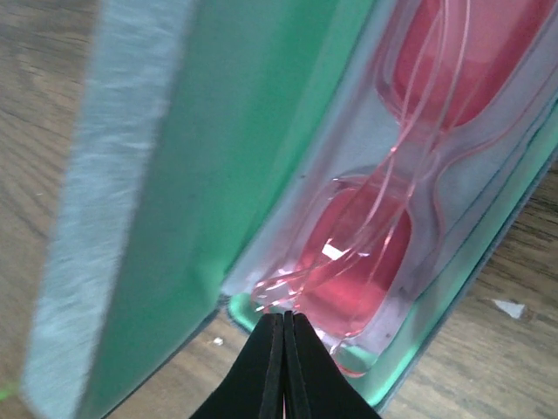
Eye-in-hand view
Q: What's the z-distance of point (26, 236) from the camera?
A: About 218 millimetres.
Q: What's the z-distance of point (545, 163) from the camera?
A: About 96 millimetres.
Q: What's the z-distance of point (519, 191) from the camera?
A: About 99 millimetres.
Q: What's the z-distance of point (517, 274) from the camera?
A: About 103 millimetres.
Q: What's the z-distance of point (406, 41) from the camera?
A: About 104 millimetres.
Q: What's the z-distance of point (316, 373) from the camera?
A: About 61 millimetres.
